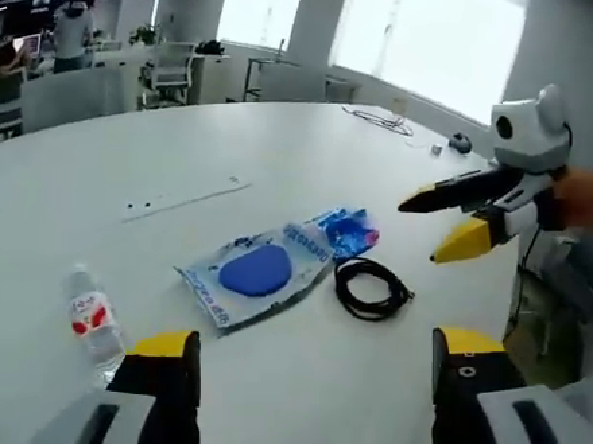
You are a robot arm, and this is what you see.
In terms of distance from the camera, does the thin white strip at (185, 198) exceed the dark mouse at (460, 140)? No.
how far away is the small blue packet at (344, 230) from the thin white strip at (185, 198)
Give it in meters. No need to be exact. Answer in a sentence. The vector from the thin white strip at (185, 198) to the small blue packet at (344, 230) has a length of 0.3 metres.
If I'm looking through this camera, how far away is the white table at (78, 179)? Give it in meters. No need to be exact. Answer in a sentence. The camera is separated from the white table at (78, 179) by 0.5 metres.
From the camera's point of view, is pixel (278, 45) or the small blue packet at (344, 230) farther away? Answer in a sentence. Of the small blue packet at (344, 230) and pixel (278, 45), the one sitting further away is pixel (278, 45).
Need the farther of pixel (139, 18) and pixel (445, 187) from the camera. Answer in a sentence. Of pixel (139, 18) and pixel (445, 187), the more distant from the viewpoint is pixel (139, 18).
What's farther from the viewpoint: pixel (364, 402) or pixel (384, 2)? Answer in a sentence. Seen from the camera, of pixel (364, 402) and pixel (384, 2) the further one is pixel (384, 2).
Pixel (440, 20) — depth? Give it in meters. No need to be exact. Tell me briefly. Pixel (440, 20) is at a depth of 1.8 metres.
